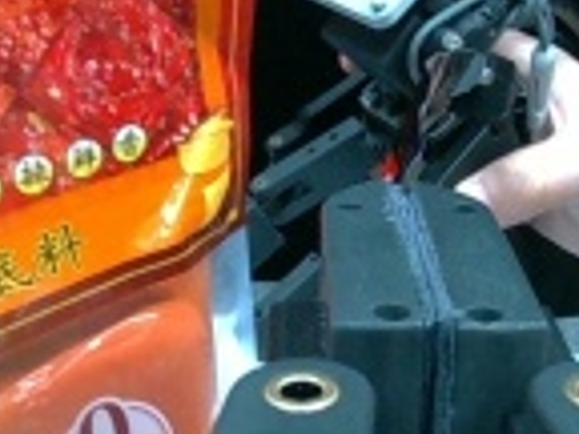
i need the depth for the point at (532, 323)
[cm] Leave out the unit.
8.7
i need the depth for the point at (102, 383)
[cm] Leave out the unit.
20.2
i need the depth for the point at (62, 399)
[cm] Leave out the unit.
19.7
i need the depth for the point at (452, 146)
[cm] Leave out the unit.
30.3
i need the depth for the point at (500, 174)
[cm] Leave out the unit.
29.3
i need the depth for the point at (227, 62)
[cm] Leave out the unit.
21.0
